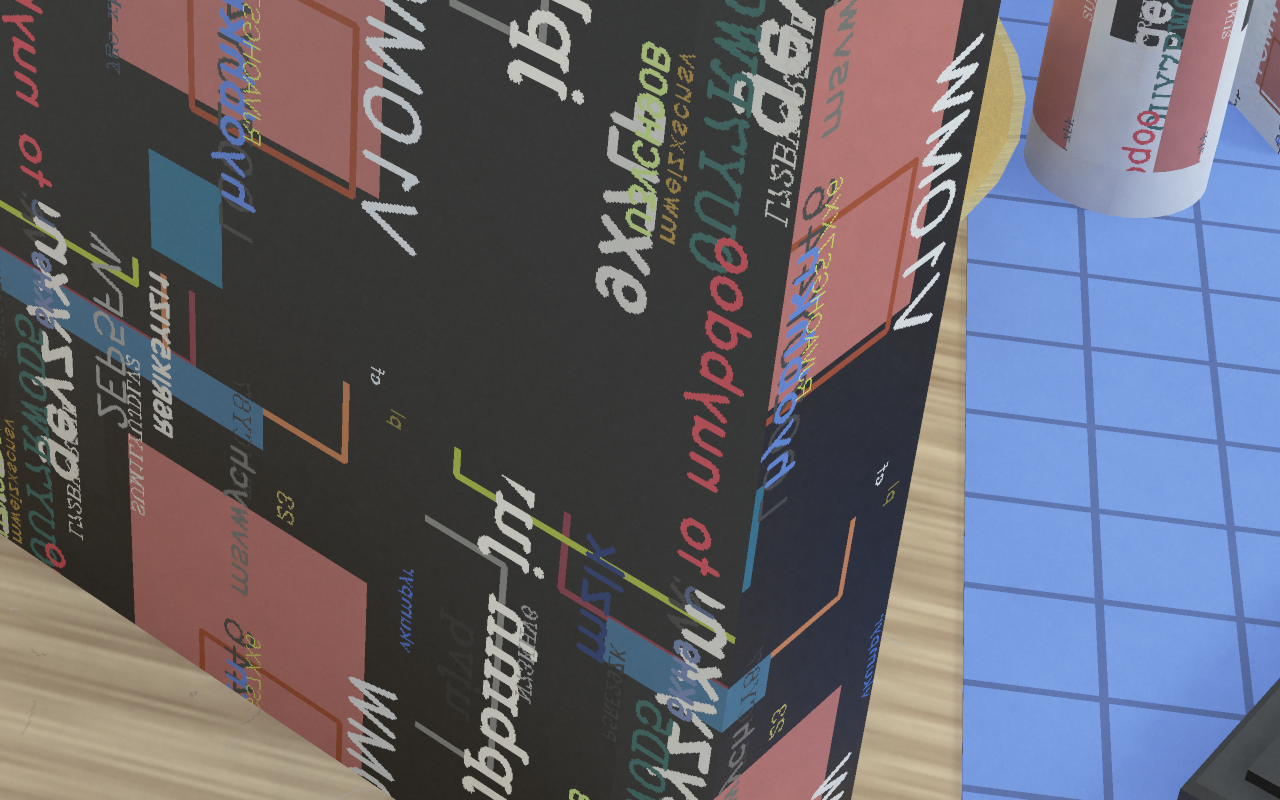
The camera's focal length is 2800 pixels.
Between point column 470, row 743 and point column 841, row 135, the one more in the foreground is point column 841, row 135.
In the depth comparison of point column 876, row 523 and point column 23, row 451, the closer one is point column 876, row 523.
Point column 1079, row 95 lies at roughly 74.8 cm from the camera.
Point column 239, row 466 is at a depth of 55.3 cm.
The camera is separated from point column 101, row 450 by 58.3 cm.
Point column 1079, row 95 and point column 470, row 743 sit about 29.2 cm from each other.
